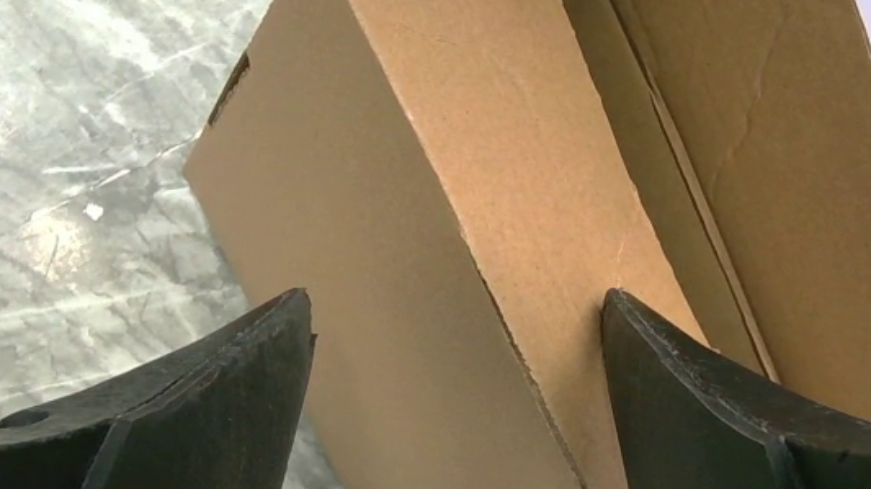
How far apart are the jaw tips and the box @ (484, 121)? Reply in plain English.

Around 0.043 m, I'd say.

